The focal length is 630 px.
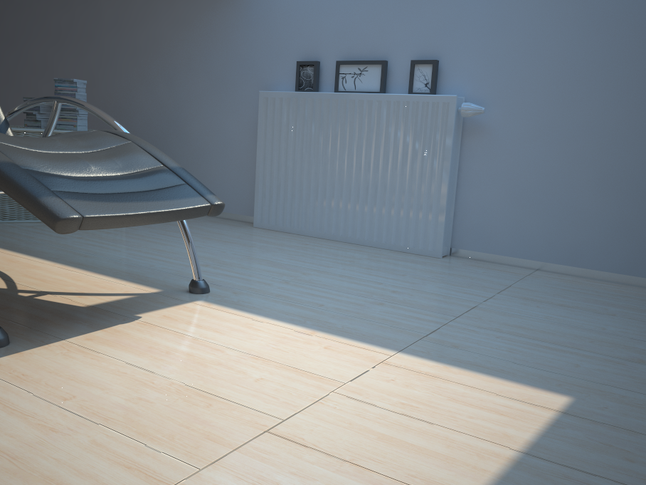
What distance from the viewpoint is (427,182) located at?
316cm

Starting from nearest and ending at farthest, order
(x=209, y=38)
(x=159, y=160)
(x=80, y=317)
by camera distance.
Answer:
(x=80, y=317) < (x=159, y=160) < (x=209, y=38)

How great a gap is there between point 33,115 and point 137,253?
1.43 meters

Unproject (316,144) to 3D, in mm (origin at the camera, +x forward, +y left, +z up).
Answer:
(3481, 38, 542)

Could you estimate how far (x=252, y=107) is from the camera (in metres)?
3.84

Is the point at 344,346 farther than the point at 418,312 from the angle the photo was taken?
No

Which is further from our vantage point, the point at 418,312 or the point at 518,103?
the point at 518,103

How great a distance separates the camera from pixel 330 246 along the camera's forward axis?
330 centimetres

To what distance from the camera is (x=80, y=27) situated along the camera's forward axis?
4.60 meters

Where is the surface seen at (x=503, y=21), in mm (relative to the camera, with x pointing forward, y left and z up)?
(2991, -852, 1046)

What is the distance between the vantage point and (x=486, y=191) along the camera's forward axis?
10.3 feet

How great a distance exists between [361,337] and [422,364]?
0.82 ft

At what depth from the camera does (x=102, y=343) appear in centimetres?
167

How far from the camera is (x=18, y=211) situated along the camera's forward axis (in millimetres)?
3426

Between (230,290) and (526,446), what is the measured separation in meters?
1.30

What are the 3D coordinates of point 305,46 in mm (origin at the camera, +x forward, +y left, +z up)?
(3588, 99, 1113)

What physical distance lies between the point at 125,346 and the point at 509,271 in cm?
190

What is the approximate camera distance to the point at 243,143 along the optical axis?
12.8 feet

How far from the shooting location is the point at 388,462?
1162 mm

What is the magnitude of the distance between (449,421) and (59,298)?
1360 mm

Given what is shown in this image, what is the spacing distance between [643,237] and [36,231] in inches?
114

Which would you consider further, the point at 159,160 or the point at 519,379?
the point at 159,160

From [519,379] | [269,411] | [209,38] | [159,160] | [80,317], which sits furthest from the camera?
[209,38]
